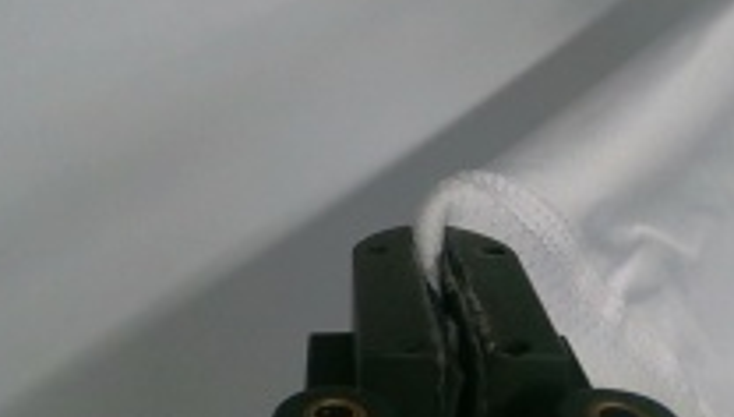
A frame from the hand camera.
Q: Give an estimate of the distance between the spot at (531,68) and the spot at (576,178). Use inches. Answer in JSON.
A: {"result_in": 3.7}
Q: Tell me which of the spot at (576,178) and the spot at (164,68) is more distant from the lens. Answer in JSON.
A: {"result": "spot at (164,68)"}
Q: what is distance between the spot at (164,68) and the spot at (139,37)
Use inches. Answer in JSON.
A: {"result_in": 0.5}
Q: Estimate how far the spot at (414,83) lies from the spot at (474,5) in the physical scene. Use inches. Answer in JSON.
A: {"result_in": 1.7}
